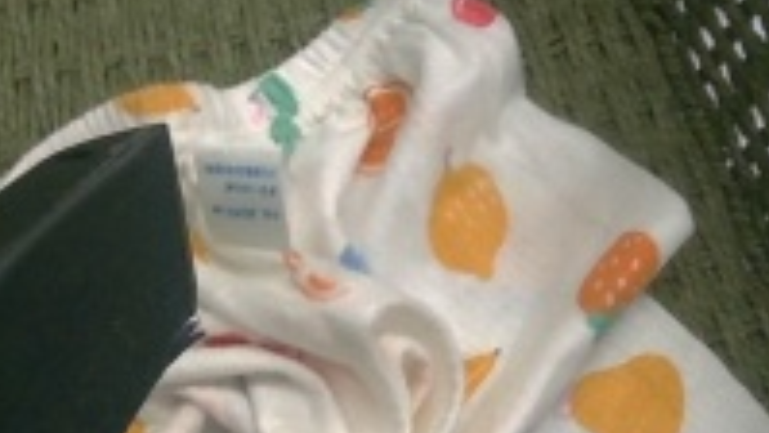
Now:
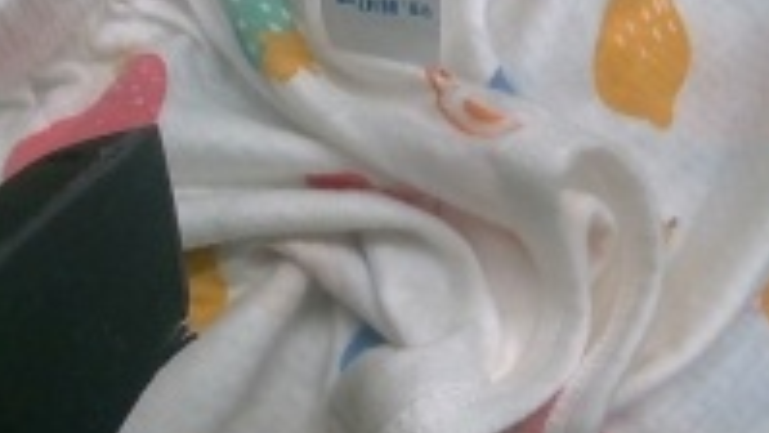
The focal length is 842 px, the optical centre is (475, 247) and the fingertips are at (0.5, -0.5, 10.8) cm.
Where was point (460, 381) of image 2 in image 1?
out of view
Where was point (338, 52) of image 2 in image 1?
[221, 246]
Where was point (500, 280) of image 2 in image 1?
[351, 406]
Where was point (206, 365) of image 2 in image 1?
out of view
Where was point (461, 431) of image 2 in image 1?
out of view
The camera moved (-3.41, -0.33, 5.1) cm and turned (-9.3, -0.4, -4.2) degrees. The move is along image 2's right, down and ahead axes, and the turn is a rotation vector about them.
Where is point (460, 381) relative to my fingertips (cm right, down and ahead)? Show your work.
Same point in image 1: out of view, so can't triangulate
Estimated depth ≈ 12.8 cm
Right of the camera = (x - centre x) × depth / focal length = (460 - 475) × 12.8 / 842 = -0.2 cm
Down from the camera = (y - centre y) × depth / focal length = (381 - 247) × 12.8 / 842 = 2.0 cm
Offset = (right, down, depth) - fingertips = (-0.2, 2.0, 12.8) - (0.5, -0.5, 10.8) = (-0.7, 2.5, 2.0) cm
Would closing now pinch that exact spot? no
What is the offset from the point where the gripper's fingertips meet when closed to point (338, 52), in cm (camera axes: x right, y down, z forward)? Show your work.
Same point in image 1: (221, 246)
Lens distortion: small
With the camera's turn undone = (221, 246) rotated by (9.3, 0.4, 4.2) degrees = (229, 90)
Parallax in x = 229 - 338 = -109 px
Pixels from centre = 229 - 475 = -246 px
Depth = (focal length × move right - pixels from centre × move ahead) / parallax = (842 × (-3.41) - (-246) × 5.1) / (-109) = (-2871.22 - (-1254.6)) / (-109) = -1616.62 / (-109) = 14.8 cm
Right of the camera = (x - centre x) × depth / focal length = (338 - 475) × 14.8 / 842 = -2.4 cm
Down from the camera = (y - centre y) × depth / focal length = (52 - 247) × 14.8 / 842 = -3.4 cm
Offset = (right, down, depth) - fingertips = (-2.4, -3.4, 14.8) - (0.5, -0.5, 10.8) = (-2.9, -2.9, 4.0) cm
Would closing now pinch that exact spot? no
